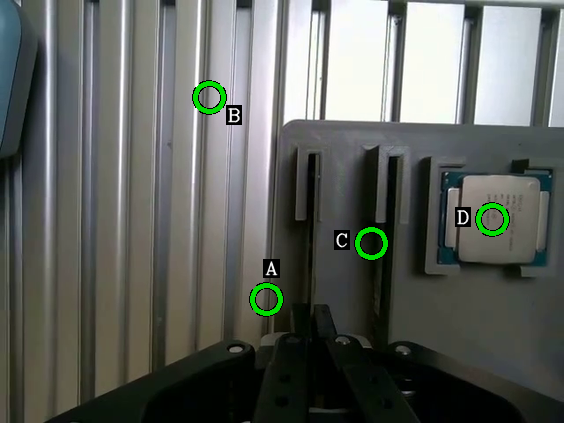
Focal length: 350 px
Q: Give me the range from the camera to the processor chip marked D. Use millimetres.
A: 163 millimeters
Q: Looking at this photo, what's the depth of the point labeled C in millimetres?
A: 179 millimeters
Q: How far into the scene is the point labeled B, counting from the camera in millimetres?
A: 184 millimeters
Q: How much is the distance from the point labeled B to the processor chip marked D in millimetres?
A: 154 millimeters
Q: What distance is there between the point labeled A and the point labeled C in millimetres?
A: 64 millimeters
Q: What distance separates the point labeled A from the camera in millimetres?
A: 188 millimeters
